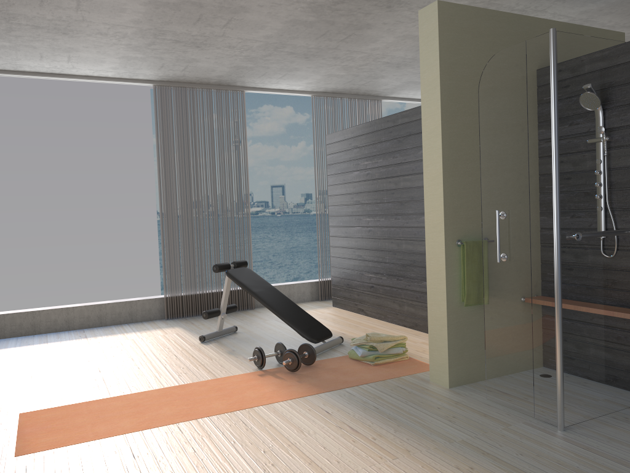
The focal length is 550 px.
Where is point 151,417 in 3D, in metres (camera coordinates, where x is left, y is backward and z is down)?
(0.99, -3.28, 1.09)

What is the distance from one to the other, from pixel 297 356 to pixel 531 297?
1.78 metres

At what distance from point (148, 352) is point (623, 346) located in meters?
3.73

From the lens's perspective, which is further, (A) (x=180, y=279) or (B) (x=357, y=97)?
(B) (x=357, y=97)

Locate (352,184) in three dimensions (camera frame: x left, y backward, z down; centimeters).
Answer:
(-43, -626, -60)

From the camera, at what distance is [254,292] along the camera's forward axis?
16.2 ft

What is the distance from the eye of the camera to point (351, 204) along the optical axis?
6307 mm

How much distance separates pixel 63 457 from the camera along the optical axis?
109 inches

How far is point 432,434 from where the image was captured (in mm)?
2880

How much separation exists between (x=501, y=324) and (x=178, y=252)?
13.9 feet

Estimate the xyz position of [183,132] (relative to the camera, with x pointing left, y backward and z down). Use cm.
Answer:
(156, -645, -123)

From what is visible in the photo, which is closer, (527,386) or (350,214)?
(527,386)

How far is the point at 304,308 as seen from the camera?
678cm

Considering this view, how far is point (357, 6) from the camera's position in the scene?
422cm

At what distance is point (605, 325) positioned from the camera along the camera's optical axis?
299 cm

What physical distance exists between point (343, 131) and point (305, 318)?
8.21ft

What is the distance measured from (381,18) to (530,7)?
1186mm

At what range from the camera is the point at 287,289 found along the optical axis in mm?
7173

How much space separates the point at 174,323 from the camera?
621cm

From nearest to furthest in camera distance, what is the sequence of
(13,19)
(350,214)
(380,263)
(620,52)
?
(620,52), (13,19), (380,263), (350,214)

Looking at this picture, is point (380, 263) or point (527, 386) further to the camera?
point (380, 263)

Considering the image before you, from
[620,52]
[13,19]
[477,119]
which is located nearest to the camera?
[620,52]

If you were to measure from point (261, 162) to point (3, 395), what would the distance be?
1293 inches
